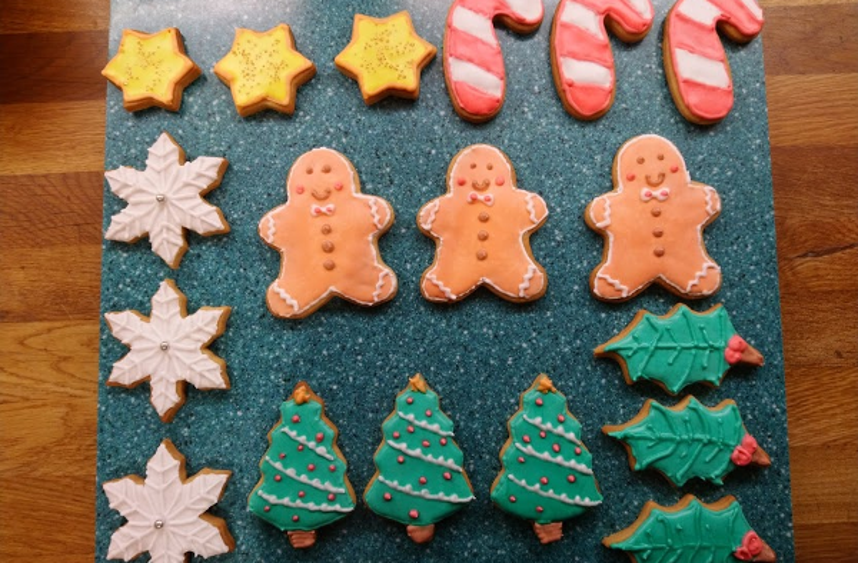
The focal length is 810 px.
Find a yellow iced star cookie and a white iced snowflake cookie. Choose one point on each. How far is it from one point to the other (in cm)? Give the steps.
Yellow iced star cookie: at (265, 70), depth ≈ 47.9 cm
White iced snowflake cookie: at (169, 349), depth ≈ 46.5 cm
Gap across the image ≈ 17.1 cm
Depth gap = 47.9 - 46.5 = 1.4 cm
Total distance = sqrt(gap across the image^2 + depth gap^2) = sqrt(17.1^2 + 1.4^2) = 17.2 cm
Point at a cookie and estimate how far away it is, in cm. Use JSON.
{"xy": [326, 239], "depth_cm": 46.7}
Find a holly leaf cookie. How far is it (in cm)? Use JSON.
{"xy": [688, 440], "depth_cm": 45.4}
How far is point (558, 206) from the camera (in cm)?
47.8
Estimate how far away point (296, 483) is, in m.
0.454
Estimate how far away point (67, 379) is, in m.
0.499
